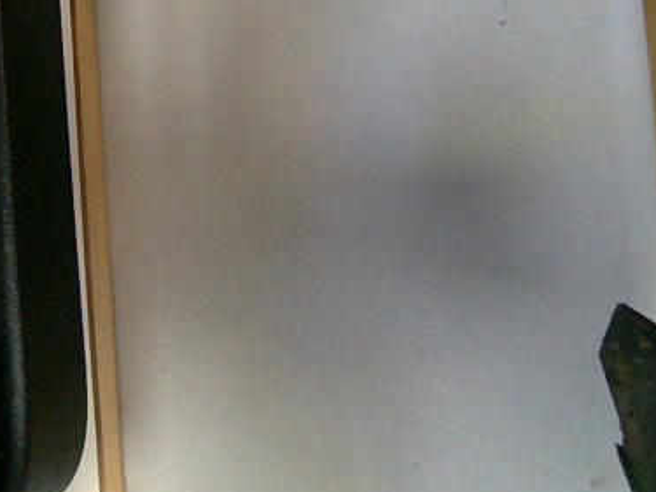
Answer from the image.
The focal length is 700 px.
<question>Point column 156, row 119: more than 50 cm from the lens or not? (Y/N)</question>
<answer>N</answer>
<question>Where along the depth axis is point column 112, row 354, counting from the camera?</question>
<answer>about 27.4 cm</answer>
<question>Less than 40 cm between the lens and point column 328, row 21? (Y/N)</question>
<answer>Y</answer>
